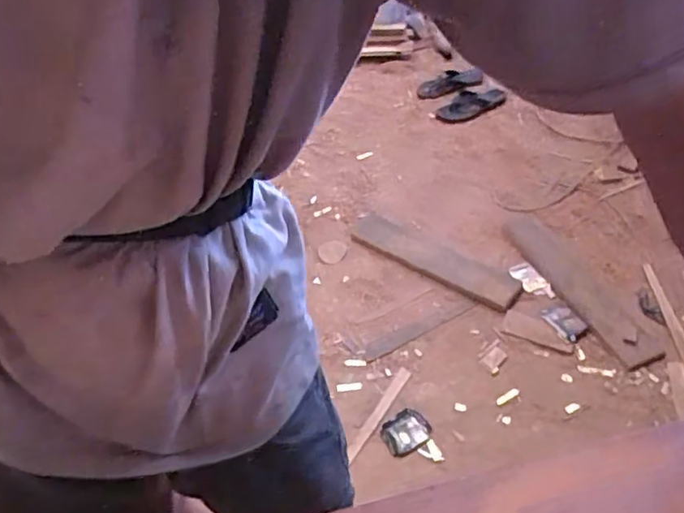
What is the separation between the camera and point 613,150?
2.012 meters

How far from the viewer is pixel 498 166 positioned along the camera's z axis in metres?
2.032

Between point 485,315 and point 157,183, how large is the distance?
4.442 ft

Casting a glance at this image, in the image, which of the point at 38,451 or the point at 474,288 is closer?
the point at 38,451

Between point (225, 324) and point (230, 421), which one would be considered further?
point (230, 421)

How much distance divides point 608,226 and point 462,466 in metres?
0.885

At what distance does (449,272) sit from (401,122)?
0.826 meters

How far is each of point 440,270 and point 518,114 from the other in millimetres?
829

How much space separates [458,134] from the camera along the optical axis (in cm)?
219.1

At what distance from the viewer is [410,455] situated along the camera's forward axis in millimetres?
1317

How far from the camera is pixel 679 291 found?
1.526m

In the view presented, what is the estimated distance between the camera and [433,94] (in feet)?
7.866

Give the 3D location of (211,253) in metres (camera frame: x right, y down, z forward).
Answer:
(-0.098, -0.002, 0.456)

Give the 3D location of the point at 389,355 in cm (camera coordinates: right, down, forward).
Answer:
(11.8, 24.7, 150.6)

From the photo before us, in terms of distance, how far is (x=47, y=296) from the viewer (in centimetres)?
40.8

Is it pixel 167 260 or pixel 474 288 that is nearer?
pixel 167 260

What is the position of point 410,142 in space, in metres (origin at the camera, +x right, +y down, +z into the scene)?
(0.256, -0.422, 2.231)

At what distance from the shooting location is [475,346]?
152.2 cm

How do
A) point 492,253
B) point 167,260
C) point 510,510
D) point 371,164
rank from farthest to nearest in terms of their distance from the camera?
point 371,164 > point 492,253 > point 167,260 > point 510,510

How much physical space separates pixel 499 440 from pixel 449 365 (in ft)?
0.743

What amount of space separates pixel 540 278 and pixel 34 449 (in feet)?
4.592

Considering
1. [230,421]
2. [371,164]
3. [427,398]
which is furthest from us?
[371,164]

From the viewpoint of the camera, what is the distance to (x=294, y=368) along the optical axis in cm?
59.0
